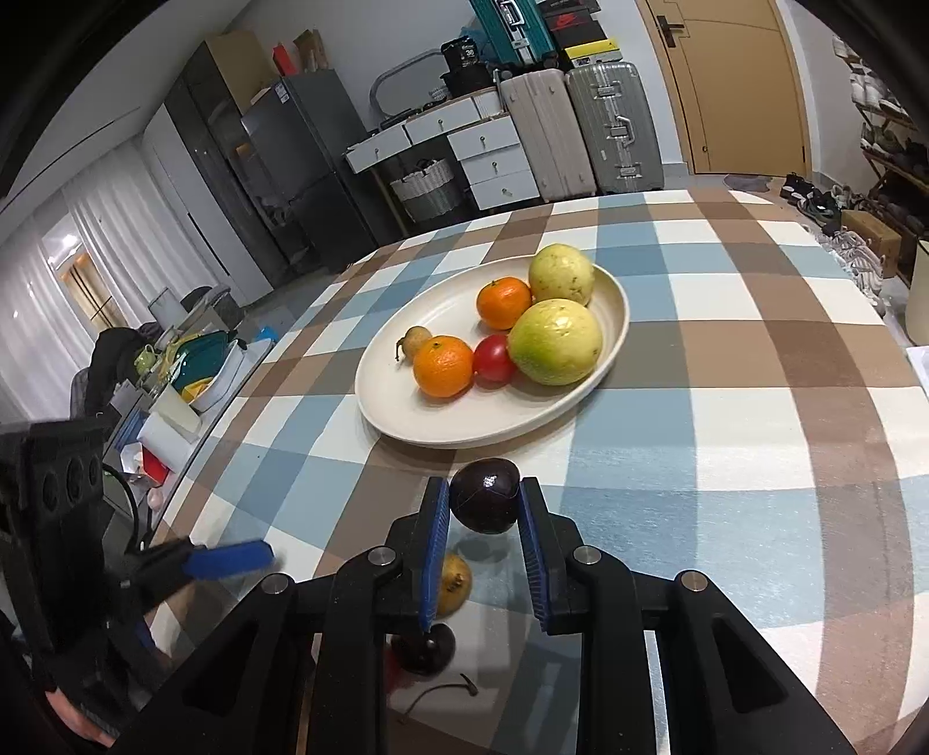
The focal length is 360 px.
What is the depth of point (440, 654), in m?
0.115
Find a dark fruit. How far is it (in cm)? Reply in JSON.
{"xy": [485, 488], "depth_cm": 11.7}
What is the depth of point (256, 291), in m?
2.661
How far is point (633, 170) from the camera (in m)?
1.298
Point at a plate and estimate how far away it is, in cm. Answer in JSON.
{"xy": [485, 415], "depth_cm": 21.5}
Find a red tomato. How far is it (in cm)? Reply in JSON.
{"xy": [494, 365], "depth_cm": 21.2}
